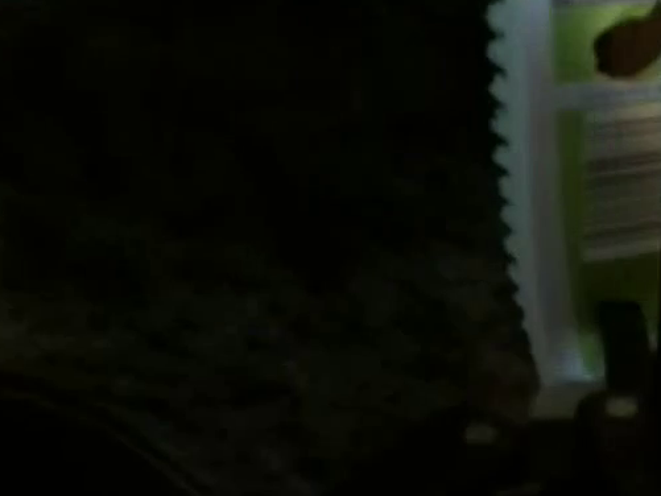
Q1. Which is farther out, the point at (211, 393) or the green label located at (622, 98)?
A: the green label located at (622, 98)
B: the point at (211, 393)
A1. B

Q2. Quick check: how far is the point at (425, 371) from the green label located at (622, 98)?
A: 11.5 centimeters
B: 8.0 centimeters
A2. A

Q3. Estimate the distance from the camera to the point at (483, 379).
A: 46.1 centimeters
B: 13.9 centimeters
C: 25.3 centimeters
D: 83.8 centimeters
A3. C

Q4. Depth to the point at (517, 371), please.
A: 12.2 centimeters
B: 110.3 centimeters
C: 25.4 centimeters
D: 52.9 centimeters
A4. C

